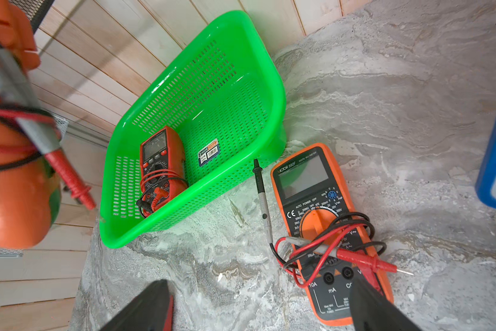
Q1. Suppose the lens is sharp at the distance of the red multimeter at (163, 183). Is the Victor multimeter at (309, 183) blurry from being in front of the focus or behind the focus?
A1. in front of the focus

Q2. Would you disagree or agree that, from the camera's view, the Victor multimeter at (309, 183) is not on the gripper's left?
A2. agree

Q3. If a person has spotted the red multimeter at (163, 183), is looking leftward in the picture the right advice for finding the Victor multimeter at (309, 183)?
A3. no

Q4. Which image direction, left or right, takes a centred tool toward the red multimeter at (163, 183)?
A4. left

